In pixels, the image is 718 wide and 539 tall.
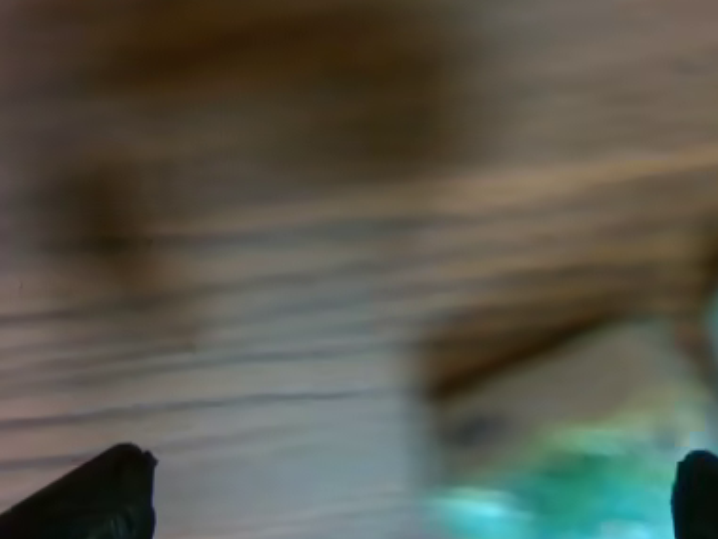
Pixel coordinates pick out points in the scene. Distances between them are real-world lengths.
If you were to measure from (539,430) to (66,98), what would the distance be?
0.332 feet

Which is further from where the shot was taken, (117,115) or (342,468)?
(342,468)

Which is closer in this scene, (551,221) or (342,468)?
(551,221)

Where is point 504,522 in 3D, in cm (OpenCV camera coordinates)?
(2.9, 5.0, 12.0)

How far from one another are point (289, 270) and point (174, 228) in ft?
0.068

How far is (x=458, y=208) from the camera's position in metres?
0.110

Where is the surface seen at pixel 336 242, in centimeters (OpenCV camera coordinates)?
(-0.4, -0.5, 11.2)

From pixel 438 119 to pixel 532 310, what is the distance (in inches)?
1.69

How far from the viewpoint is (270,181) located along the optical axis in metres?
0.107

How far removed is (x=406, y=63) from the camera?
0.100 meters

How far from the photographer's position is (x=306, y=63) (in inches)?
3.90

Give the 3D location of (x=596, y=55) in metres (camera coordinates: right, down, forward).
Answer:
(0.041, -0.037, 0.100)

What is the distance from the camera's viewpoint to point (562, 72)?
0.101m

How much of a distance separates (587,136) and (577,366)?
47 mm

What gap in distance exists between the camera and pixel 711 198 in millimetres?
112

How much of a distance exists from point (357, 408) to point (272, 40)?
0.236ft

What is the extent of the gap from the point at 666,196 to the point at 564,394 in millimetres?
44

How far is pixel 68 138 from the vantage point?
0.102 meters

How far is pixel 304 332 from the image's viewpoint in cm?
11.9

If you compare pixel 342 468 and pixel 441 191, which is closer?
pixel 441 191

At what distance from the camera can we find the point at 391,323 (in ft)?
0.391
